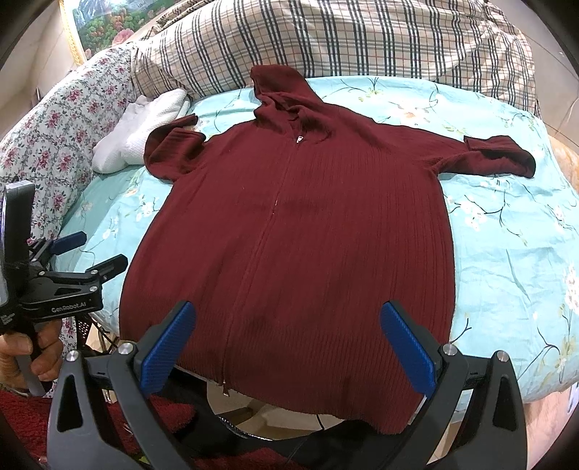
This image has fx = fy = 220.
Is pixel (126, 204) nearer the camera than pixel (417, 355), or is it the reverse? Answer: Pixel (417, 355).
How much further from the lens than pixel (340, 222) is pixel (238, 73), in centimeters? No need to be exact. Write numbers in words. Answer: Twenty-seven centimetres.
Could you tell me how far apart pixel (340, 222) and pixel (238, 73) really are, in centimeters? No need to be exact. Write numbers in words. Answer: Sixty-one centimetres.
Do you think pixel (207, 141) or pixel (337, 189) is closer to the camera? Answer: Pixel (337, 189).
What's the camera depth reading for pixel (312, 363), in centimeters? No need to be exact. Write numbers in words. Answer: Eighteen centimetres.
